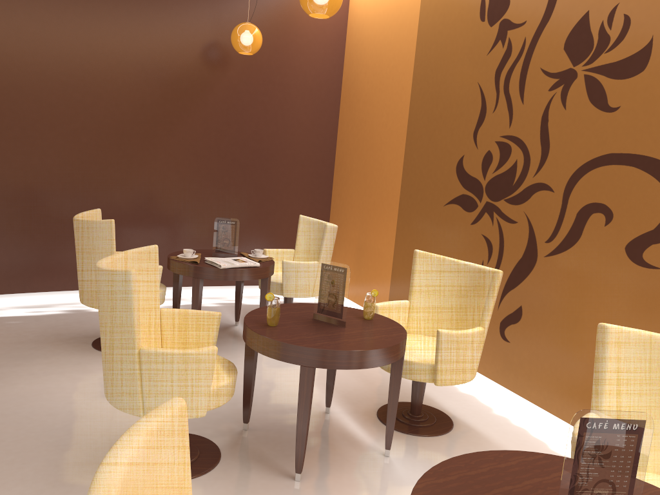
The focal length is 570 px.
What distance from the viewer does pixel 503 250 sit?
4033mm

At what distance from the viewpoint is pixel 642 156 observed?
3071 mm

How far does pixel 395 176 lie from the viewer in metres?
5.40

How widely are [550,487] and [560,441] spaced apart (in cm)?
207

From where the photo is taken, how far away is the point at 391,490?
2.75 metres

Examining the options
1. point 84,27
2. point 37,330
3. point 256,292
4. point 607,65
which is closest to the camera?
point 607,65

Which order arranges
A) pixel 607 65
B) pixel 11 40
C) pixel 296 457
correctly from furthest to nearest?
pixel 11 40
pixel 607 65
pixel 296 457

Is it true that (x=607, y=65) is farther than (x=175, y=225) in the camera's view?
No

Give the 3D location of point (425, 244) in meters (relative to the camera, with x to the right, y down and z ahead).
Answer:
(0.82, -0.02, 4.92)

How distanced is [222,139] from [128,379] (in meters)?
3.96

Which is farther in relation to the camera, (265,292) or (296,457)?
(265,292)

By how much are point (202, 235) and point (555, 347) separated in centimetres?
383

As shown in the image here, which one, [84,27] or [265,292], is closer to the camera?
[265,292]

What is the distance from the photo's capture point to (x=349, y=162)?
631 cm

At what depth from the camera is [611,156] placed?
325 centimetres

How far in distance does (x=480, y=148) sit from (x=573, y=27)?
1.05 m

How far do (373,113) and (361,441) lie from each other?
3591 mm

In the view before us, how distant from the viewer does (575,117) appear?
3.48 m

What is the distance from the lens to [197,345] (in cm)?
310

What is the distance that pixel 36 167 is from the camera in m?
5.17

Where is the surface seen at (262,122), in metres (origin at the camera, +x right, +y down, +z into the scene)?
(-0.73, -1.35, 6.21)

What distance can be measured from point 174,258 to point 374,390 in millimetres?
1868

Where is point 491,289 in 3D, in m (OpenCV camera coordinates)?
(0.93, 0.24, 3.28)
